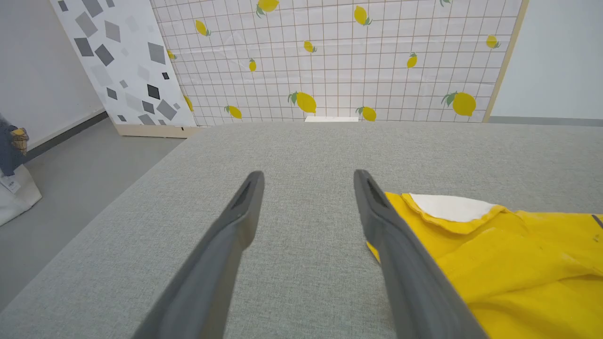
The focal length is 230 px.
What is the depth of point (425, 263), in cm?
6.4
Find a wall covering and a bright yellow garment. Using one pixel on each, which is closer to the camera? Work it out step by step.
Wall covering: pixel (279, 60), depth ≈ 86.0 cm
Bright yellow garment: pixel (534, 292), depth ≈ 15.2 cm
Comparison: 15.2 < 86.0
Closer to the camera: bright yellow garment
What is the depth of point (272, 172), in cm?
31.7
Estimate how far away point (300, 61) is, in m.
0.847
